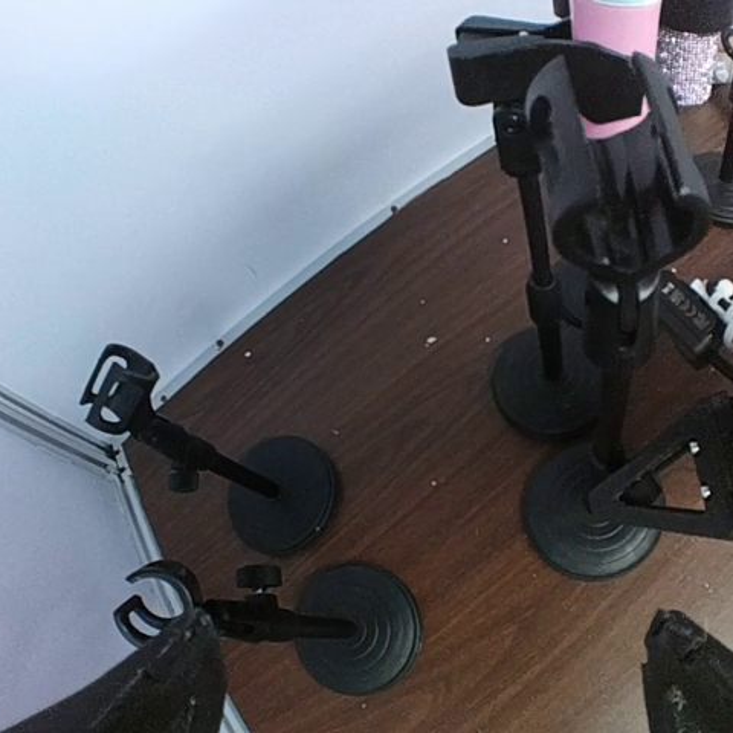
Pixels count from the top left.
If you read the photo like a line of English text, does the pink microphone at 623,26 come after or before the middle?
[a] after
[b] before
a

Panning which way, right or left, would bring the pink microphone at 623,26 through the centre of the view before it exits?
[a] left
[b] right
b

